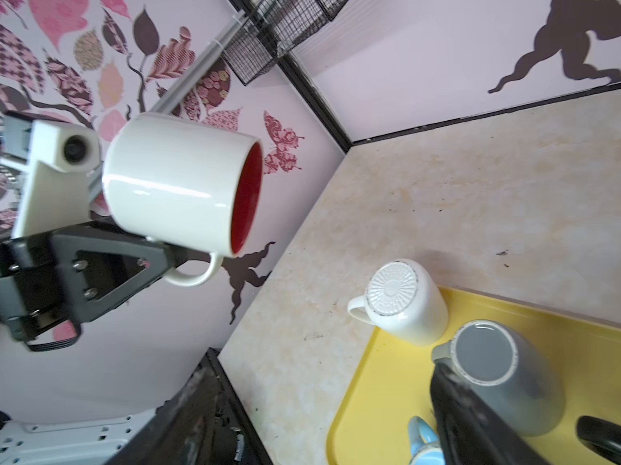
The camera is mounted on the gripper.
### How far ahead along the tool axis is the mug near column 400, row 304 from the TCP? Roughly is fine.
I'd say 19 centimetres.

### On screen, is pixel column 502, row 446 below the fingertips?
Yes.

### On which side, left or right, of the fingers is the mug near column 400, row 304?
Hmm, right.

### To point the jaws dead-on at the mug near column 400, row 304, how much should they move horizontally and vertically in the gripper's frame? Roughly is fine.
Go 9 centimetres to the right and 13 centimetres down.

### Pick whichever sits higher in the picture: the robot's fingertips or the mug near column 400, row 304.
In the picture, the mug near column 400, row 304 appears higher than the robot's fingertips.

